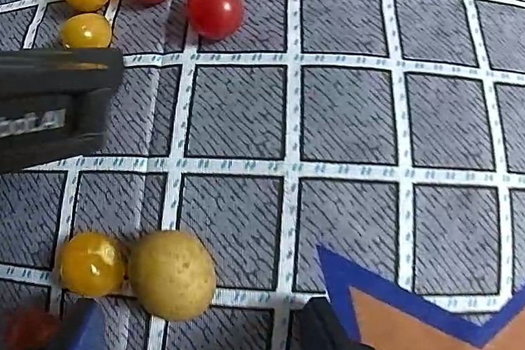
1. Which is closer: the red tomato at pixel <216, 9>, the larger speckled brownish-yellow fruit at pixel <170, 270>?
the larger speckled brownish-yellow fruit
